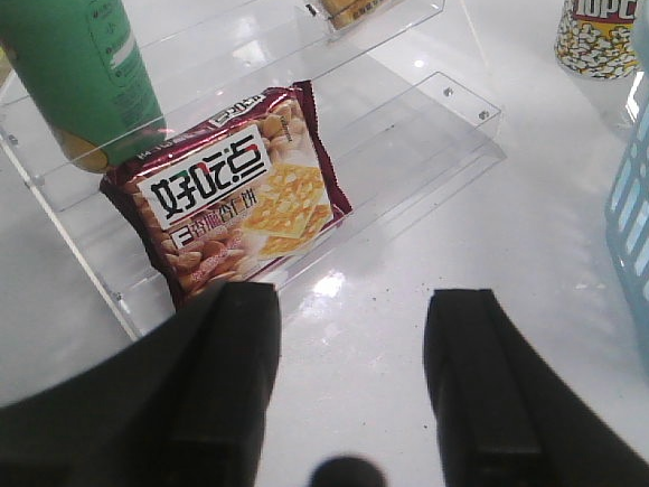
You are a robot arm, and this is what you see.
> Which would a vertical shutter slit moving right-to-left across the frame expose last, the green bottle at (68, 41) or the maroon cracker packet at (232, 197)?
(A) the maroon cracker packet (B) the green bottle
B
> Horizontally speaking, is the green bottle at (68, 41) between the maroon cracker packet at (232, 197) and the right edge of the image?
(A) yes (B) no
B
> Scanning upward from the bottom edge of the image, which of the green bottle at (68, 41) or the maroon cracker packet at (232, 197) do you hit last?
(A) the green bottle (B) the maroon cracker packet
A
